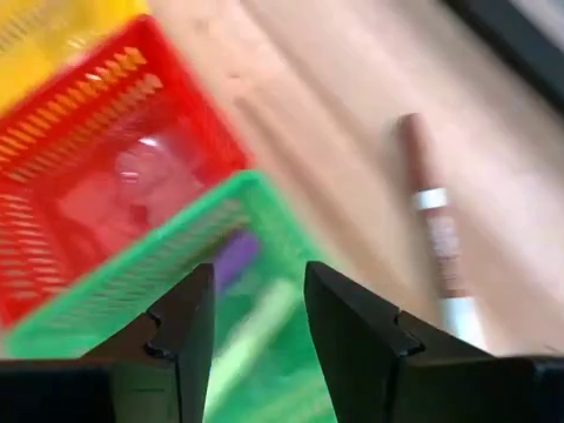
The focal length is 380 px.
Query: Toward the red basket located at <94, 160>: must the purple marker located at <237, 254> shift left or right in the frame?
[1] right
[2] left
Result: [2] left
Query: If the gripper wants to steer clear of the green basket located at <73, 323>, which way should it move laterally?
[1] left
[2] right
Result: [2] right
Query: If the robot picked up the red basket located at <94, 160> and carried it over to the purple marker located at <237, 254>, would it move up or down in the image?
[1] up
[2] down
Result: [2] down
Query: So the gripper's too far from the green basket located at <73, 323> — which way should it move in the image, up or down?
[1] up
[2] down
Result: [2] down
